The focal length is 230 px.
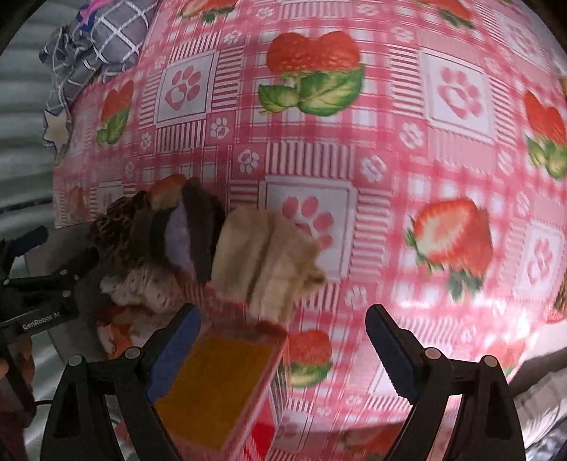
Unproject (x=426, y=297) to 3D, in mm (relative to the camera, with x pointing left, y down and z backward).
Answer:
(-117, 53, -153)

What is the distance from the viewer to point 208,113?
174 millimetres

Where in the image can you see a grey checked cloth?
(108, 40)

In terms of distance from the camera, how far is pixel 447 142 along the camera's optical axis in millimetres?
130

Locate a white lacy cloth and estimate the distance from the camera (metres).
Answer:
(144, 290), 0.163 metres

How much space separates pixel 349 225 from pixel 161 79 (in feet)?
0.80

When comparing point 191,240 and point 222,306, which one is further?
point 222,306

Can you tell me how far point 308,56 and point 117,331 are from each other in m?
0.32

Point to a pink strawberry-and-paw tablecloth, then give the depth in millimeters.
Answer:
[391, 147], 143 millimeters

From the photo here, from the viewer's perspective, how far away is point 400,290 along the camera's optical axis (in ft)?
0.52

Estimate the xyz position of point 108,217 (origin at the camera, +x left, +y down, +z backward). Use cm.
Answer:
(17.0, -1.5, -17.2)

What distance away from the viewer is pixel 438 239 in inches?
5.68

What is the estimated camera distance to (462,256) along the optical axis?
0.458ft

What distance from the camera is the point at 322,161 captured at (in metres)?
0.16

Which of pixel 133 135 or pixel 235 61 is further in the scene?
pixel 133 135

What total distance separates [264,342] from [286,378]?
0.05 metres

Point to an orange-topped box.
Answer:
(214, 383)

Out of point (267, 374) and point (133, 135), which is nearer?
point (267, 374)

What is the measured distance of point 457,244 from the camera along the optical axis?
5.51 inches

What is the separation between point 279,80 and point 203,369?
23.4 centimetres

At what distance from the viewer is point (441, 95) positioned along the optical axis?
0.402 feet
